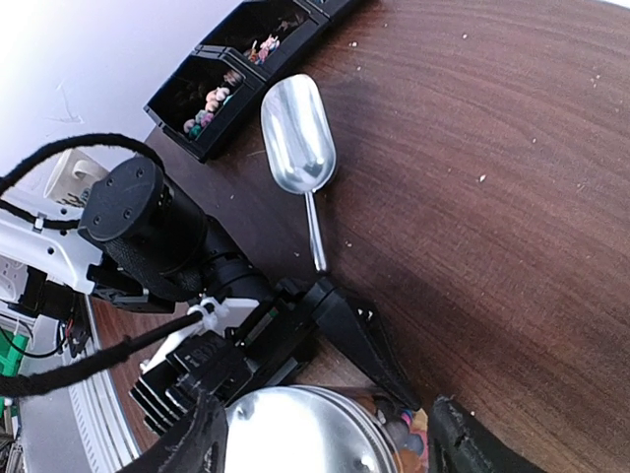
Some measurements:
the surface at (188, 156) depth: 18 inches
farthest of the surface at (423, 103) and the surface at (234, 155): the surface at (234, 155)
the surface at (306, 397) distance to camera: 5 inches
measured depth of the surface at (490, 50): 10 inches
